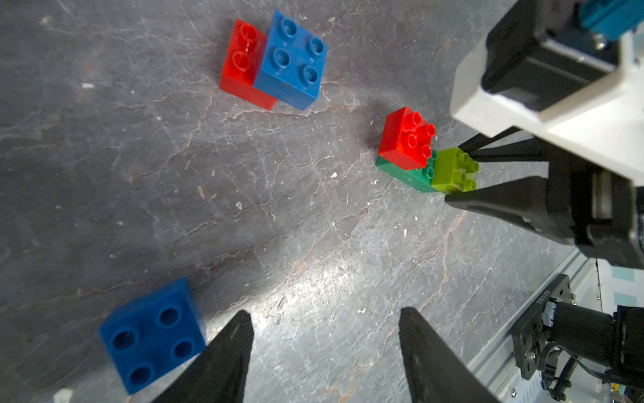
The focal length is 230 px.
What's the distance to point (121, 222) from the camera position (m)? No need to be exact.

0.11

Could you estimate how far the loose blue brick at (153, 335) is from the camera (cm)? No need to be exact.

10

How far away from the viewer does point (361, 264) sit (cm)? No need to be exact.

18

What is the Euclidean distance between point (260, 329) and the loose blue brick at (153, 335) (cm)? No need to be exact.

6

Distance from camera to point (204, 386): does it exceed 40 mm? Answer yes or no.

yes

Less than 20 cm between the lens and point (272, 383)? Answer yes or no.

yes

